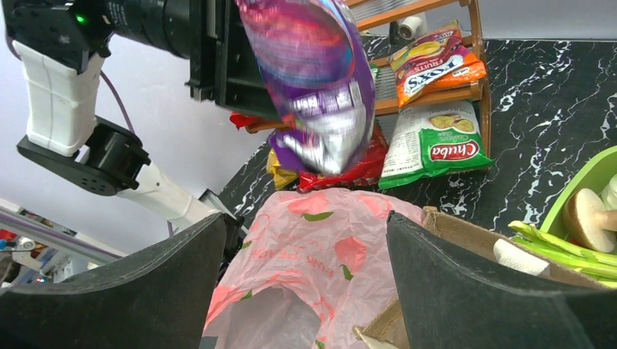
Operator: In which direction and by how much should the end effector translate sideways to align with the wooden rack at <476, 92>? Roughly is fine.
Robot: 0.26 metres to the right
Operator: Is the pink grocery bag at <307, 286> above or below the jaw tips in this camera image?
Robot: below
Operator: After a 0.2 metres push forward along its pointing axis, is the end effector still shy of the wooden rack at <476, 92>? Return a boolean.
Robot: true
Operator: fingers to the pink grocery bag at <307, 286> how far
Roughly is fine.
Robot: 0.39 metres
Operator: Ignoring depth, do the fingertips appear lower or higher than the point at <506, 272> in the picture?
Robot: higher
